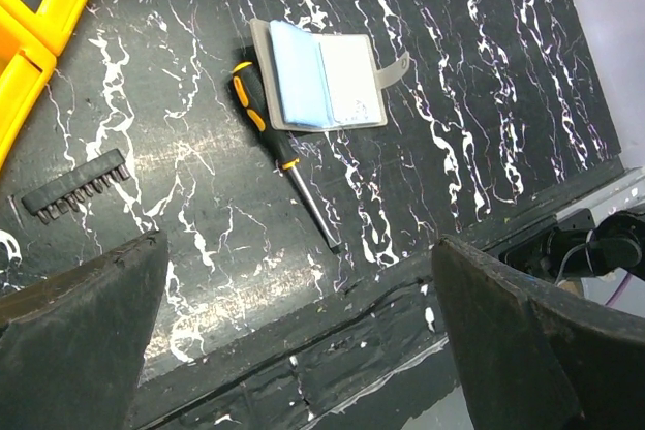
**Question:** one word, left or right: which side of the black bit strip at <77, 184> is the pale blue card at <299, 71> on in the picture?
**Answer:** right

**Question:** Relative to the black bit strip at <77, 184>, which way is the greyish card at <352, 81> in the photo: right or left?
**Answer:** right

**Question:** Check this for me: is the black bit strip at <77, 184> wider than 4.5 cm? Write 1 for yes and 0 for no.
**Answer:** 0

**Question:** Assuming the black bit strip at <77, 184> stays put, should the pale blue card at <299, 71> be carried down or up in the picture to reach it?
**Answer:** down

